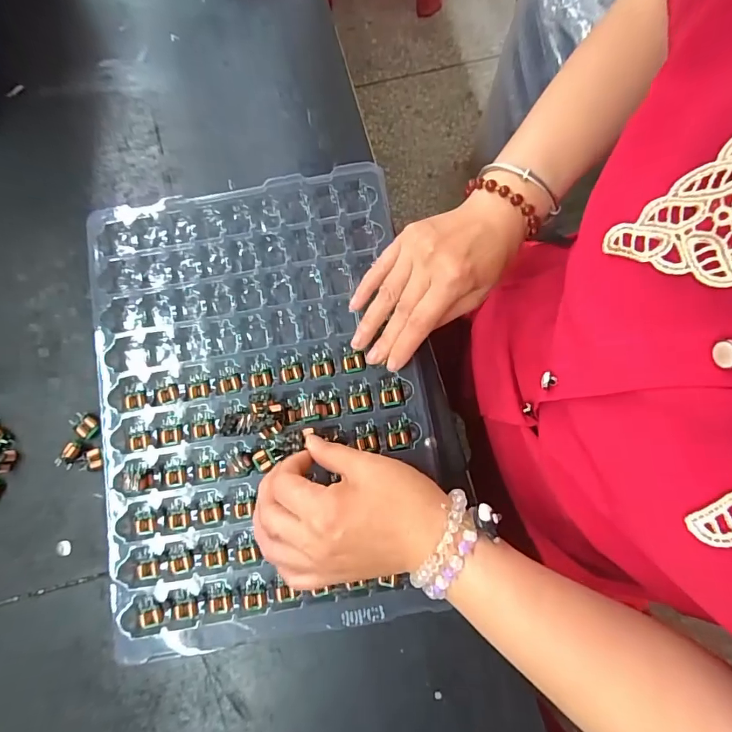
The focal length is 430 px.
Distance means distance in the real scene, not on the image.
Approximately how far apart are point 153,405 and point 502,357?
0.265 meters

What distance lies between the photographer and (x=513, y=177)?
30.2 centimetres

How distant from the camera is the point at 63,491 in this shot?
32.7 cm

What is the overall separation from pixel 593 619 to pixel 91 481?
345 millimetres

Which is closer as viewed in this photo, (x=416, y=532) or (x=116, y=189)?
(x=416, y=532)

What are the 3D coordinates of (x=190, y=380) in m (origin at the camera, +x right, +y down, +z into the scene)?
(-0.134, 0.011, 0.330)

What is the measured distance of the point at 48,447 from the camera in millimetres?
332

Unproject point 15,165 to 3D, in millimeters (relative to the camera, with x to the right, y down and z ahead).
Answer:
(-306, -175, 378)

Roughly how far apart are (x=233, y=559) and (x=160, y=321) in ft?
0.615

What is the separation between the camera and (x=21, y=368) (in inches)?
13.54

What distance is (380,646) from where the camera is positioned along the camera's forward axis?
1.001 ft

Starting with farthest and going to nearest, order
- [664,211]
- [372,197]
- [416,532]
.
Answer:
[372,197] → [416,532] → [664,211]

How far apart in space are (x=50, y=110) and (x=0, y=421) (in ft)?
0.908

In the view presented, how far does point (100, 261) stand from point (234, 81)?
0.644ft

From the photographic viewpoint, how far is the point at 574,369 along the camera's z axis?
23.4 centimetres

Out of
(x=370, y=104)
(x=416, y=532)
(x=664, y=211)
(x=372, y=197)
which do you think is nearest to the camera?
(x=664, y=211)

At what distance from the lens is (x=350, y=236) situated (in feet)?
1.140

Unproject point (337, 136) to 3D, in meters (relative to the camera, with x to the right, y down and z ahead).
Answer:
(-0.024, -0.194, 0.365)

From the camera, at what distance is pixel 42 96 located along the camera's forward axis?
15.17 inches

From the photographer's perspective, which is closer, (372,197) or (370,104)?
(372,197)

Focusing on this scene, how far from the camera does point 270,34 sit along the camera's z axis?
15.20 inches

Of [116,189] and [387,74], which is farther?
[387,74]

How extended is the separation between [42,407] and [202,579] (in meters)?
0.186
